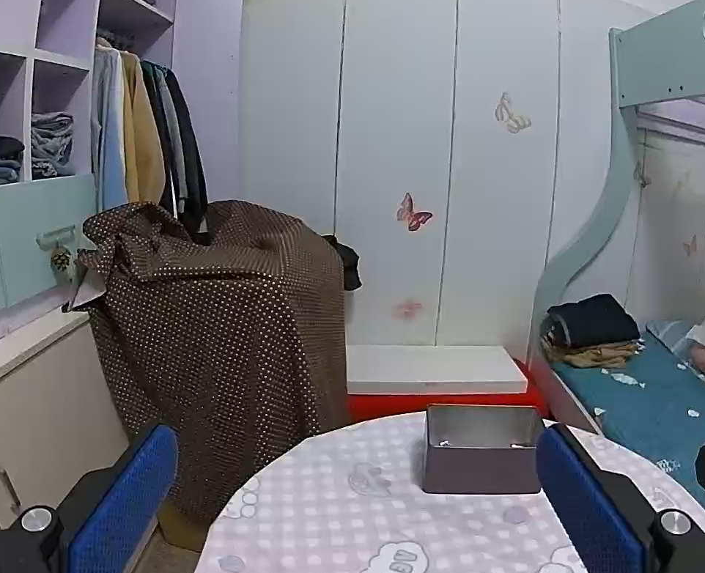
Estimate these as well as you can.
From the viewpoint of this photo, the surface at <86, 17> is 85 cm away.
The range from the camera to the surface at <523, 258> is 157 cm.
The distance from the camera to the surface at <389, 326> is 166 cm.
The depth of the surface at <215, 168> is 146 cm.
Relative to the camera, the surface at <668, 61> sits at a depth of 101 cm.
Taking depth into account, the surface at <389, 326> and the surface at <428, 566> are 131 cm apart.
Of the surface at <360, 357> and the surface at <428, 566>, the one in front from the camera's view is the surface at <428, 566>.
